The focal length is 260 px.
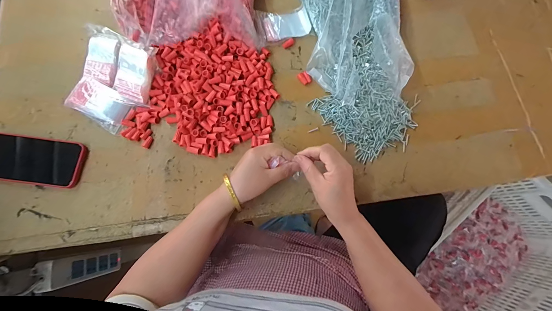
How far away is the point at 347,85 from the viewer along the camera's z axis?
1.540 feet

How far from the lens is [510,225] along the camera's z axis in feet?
3.550

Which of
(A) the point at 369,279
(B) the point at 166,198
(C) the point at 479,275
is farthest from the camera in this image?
(C) the point at 479,275

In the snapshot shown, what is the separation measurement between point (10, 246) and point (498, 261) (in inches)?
58.47

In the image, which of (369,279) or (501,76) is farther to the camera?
(501,76)

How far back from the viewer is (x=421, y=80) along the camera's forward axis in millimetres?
503

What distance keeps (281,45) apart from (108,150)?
378mm

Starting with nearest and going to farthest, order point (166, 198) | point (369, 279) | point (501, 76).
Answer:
point (369, 279), point (166, 198), point (501, 76)

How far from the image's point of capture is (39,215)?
439mm

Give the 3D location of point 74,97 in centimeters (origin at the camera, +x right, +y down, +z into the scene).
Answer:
(-36.9, -10.5, 47.4)

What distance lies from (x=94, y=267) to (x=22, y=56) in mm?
466

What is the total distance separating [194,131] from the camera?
17.96 inches

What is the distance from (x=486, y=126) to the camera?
473mm

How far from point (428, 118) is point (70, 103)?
0.660m

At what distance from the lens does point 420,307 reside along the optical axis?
328mm

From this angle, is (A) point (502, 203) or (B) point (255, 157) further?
(A) point (502, 203)

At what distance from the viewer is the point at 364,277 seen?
36.1 cm

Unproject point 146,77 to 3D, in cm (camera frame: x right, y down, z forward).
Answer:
(-23.1, -13.9, 46.1)

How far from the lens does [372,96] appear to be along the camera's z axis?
46.2 cm

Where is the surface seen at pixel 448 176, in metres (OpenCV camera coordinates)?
(0.300, 0.036, 0.452)

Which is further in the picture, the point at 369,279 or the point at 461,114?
the point at 461,114

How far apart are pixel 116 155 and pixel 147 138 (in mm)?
63

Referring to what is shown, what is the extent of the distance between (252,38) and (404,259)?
0.549m
